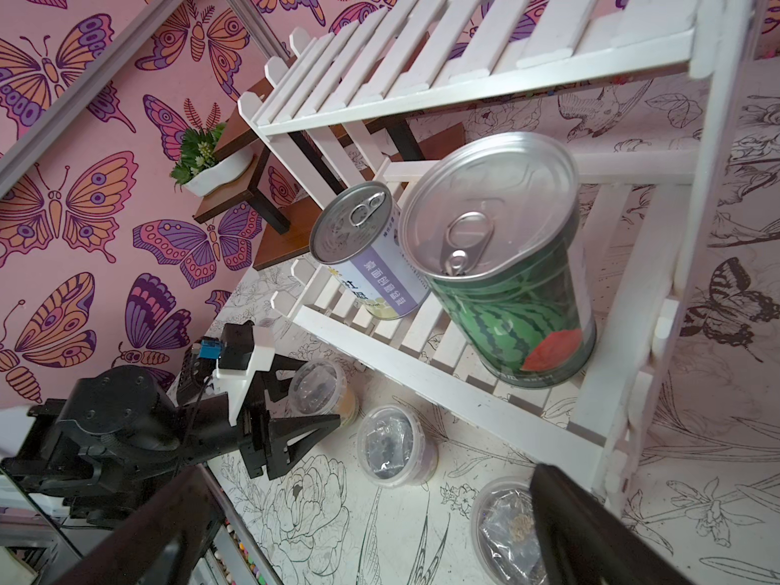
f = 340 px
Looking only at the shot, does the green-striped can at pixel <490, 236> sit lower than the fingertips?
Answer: No
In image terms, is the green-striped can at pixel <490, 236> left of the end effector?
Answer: No
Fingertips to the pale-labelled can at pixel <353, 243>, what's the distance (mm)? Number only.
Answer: 173
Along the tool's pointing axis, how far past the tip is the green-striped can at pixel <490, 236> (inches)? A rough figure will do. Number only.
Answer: 3
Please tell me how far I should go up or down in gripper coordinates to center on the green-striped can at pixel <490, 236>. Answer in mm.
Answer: up by 47
